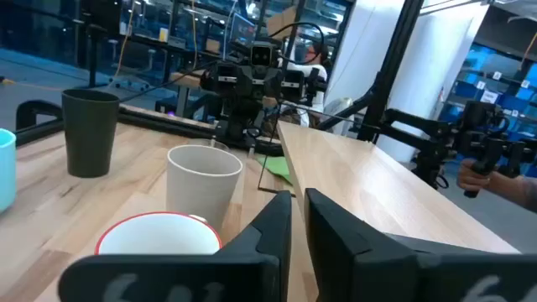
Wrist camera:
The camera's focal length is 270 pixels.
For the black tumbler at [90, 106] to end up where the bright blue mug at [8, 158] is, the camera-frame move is 3.3 cm left, 7.6 cm down and 9.0 cm back.
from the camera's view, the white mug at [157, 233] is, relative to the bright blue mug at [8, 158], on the right.
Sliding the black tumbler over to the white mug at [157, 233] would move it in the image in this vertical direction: down.
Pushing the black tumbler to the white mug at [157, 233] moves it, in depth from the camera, closer
